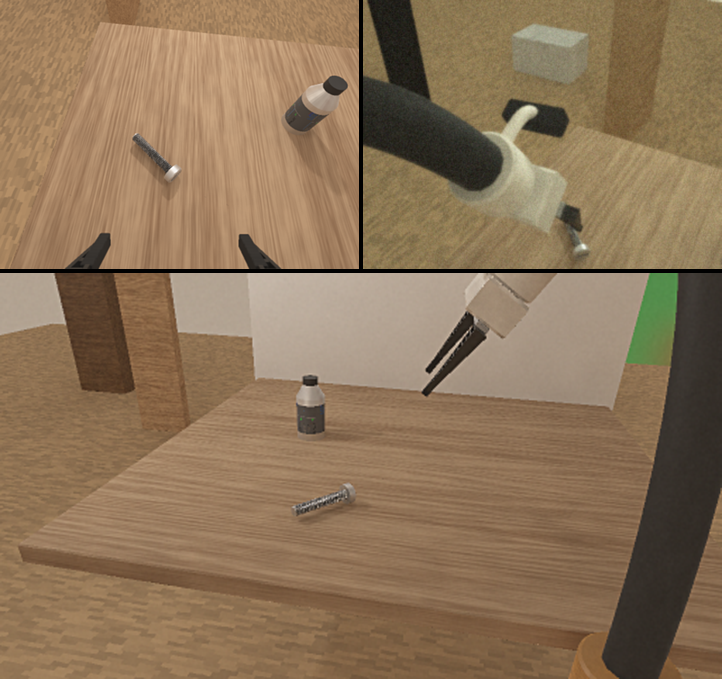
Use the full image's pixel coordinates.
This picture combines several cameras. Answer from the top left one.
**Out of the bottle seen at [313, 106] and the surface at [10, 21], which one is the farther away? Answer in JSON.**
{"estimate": "surface at [10, 21]"}

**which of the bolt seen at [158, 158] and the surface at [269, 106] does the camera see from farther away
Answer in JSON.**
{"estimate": "surface at [269, 106]"}

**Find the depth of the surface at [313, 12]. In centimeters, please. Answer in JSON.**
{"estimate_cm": 194.8}

